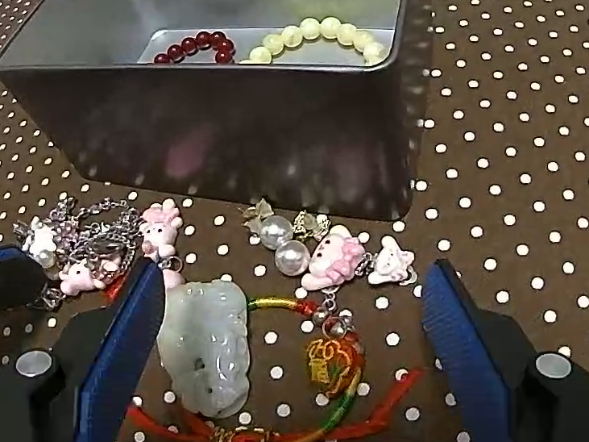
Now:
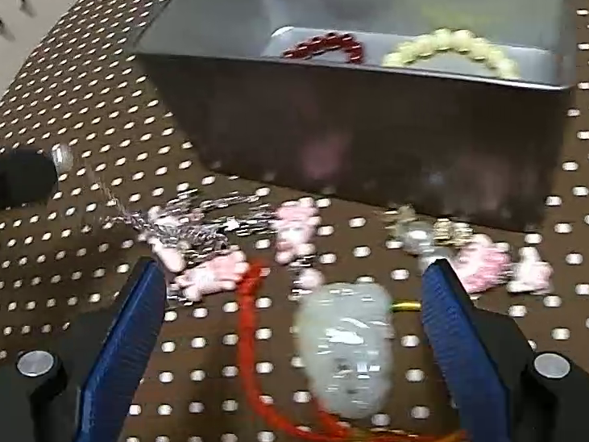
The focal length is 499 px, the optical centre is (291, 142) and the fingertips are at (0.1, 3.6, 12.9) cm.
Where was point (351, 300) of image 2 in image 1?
[206, 299]
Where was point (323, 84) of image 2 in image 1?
[182, 85]
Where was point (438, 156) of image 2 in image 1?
[295, 148]
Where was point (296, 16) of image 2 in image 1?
[172, 18]
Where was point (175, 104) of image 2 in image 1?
[45, 117]
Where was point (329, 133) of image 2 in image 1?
[192, 133]
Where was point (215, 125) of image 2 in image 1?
[87, 134]
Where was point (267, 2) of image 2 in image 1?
[140, 6]
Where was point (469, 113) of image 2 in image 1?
[322, 102]
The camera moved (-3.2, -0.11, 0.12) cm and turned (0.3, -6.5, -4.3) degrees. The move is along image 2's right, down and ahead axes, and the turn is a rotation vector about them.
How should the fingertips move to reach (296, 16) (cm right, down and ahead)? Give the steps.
In image 1: (172, 18)
Lens distortion: too large to triangulate
Estimated depth ~ 25.3 cm
Right of the camera = (x - centre x) * depth / focal length = (296 - 291) * 25.3 / 499 = 0.3 cm
Down from the camera = (y - centre y) * depth / focal length = (16 - 142) * 25.3 / 499 = -6.4 cm
Offset = (right, down, depth) - fingertips = (0.3, -6.4, 25.3) - (0.1, 3.6, 12.9) = (0.2, -10.0, 12.4) cm
Between the fingers? no
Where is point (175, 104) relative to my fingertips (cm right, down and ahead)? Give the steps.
In image 1: (45, 117)
Lens distortion: too large to triangulate
Estimated depth ~ 18.3 cm
Right of the camera = (x - centre x) * depth / focal length = (175 - 291) * 18.3 / 499 = -4.3 cm
Down from the camera = (y - centre y) * depth / focal length = (104 - 142) * 18.3 / 499 = -1.4 cm
Offset = (right, down, depth) - fingertips = (-4.3, -1.4, 18.3) - (0.1, 3.6, 12.9) = (-4.4, -5.0, 5.4) cm
Between the fingers? no
